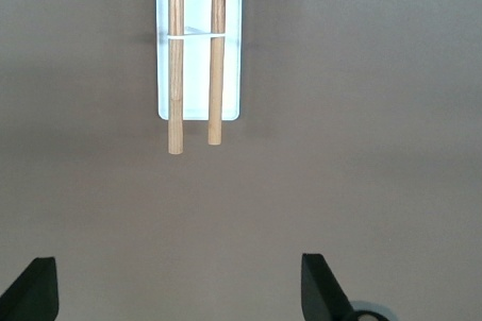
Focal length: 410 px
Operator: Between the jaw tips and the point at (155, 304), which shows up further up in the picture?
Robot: In the picture, the jaw tips appear further up.
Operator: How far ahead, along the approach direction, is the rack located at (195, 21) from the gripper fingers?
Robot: Counting only the direction the gripper points, the rack located at (195, 21) is ahead of the jaw tips by 36.2 centimetres.
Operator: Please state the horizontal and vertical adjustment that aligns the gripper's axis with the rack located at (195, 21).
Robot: The in-plane displacement from the gripper axis to the rack located at (195, 21) amounts to 0.6 centimetres to the left and 13.7 centimetres up.
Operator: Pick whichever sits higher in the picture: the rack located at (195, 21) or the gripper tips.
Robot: The rack located at (195, 21) is higher in the picture.
